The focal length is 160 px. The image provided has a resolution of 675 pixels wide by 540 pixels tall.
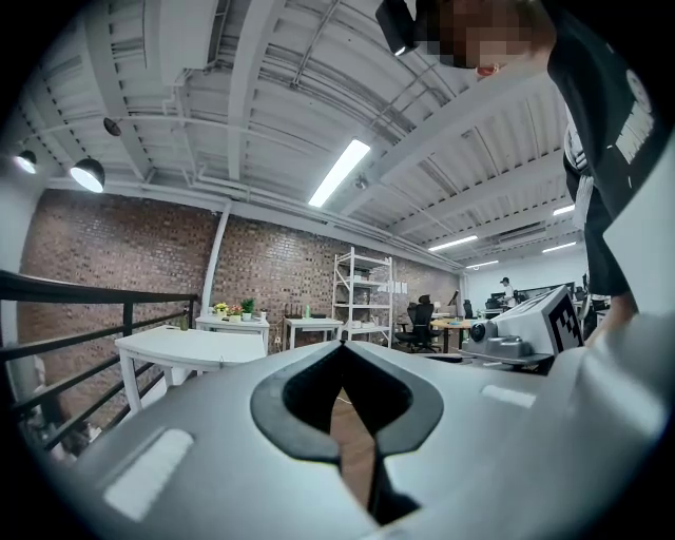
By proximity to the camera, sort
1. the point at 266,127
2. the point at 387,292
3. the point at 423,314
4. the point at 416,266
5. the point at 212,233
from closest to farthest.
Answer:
1. the point at 266,127
2. the point at 212,233
3. the point at 423,314
4. the point at 387,292
5. the point at 416,266

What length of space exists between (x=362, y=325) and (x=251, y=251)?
2.314 meters

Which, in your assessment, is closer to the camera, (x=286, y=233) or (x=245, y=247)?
(x=245, y=247)

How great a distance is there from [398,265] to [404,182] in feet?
7.958

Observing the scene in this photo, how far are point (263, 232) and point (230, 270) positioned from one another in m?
0.864

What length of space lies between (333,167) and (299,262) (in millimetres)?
1816

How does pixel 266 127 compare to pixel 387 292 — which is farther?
pixel 387 292

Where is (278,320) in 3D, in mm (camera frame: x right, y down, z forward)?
(-1009, 911, 2536)

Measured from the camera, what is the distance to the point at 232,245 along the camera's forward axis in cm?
234.2

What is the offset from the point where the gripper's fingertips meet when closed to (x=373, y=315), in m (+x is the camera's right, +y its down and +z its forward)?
(0.819, 1.087, 3.427)

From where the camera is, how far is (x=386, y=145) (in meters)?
1.720

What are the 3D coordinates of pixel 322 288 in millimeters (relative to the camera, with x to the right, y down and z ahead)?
(-311, 423, 3055)

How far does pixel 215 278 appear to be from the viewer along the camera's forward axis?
83.76 inches

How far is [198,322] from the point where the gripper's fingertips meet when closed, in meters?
1.984

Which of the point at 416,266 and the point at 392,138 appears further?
the point at 416,266

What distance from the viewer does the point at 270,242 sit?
268.3 cm

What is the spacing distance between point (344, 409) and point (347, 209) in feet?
9.491

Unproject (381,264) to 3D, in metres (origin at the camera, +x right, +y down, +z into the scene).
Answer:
(0.879, -0.054, 3.171)

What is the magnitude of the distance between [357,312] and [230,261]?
2640 mm

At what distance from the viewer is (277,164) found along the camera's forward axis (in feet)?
6.871

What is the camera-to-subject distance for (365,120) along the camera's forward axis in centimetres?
142.5

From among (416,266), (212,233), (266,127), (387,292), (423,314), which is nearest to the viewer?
(266,127)

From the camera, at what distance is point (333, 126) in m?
1.515

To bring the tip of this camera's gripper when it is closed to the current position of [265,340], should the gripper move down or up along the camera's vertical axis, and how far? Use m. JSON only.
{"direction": "down", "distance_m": 0.801}

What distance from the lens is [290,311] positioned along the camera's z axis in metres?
2.665

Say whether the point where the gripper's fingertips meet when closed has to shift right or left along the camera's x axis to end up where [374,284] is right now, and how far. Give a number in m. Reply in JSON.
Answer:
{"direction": "right", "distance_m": 0.674}

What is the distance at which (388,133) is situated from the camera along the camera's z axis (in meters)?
1.548
